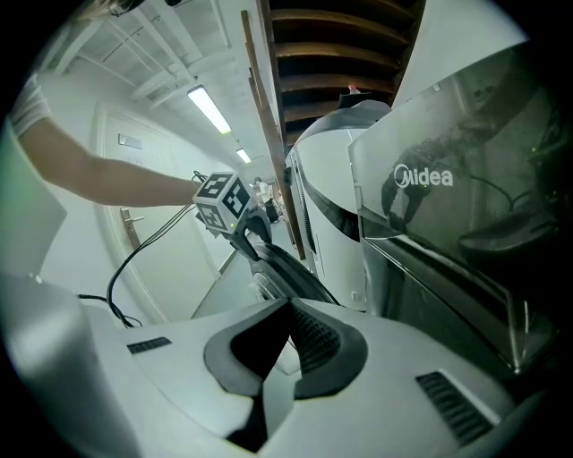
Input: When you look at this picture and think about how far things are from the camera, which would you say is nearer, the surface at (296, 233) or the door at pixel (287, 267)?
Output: It's the door at pixel (287, 267).
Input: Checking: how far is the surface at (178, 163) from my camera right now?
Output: Somewhere near 1.5 m.
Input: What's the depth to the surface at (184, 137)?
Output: I'd estimate 1.6 m.
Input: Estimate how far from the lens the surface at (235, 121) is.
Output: I'd say 2.3 m.
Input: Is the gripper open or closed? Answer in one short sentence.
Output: The gripper is open, with a gap between its jaws.
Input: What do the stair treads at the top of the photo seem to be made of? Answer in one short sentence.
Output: They seem to be made of wood.
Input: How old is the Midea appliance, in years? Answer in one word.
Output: Unknown
